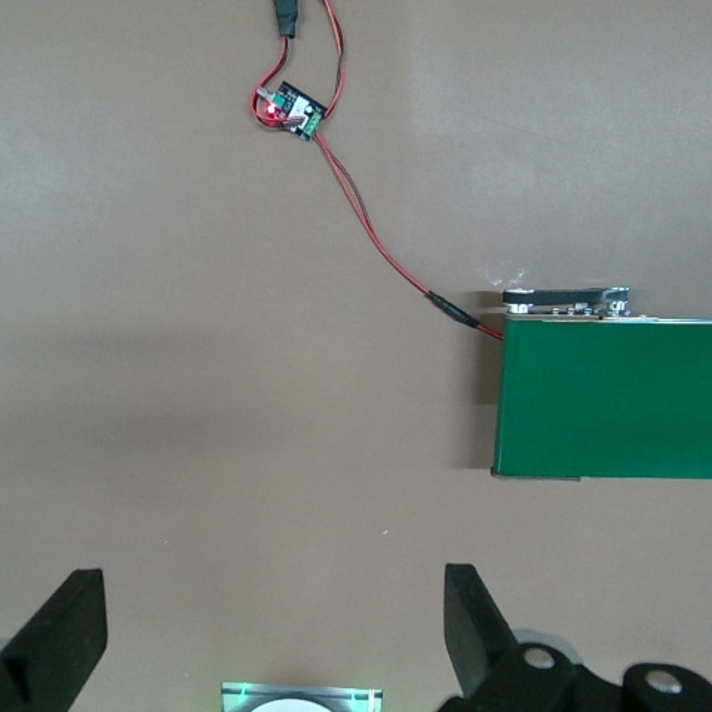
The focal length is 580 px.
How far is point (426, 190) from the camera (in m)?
0.56
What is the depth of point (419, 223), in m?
0.56
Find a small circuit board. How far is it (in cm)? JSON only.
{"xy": [301, 111], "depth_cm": 53.3}
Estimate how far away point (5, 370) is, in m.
0.62
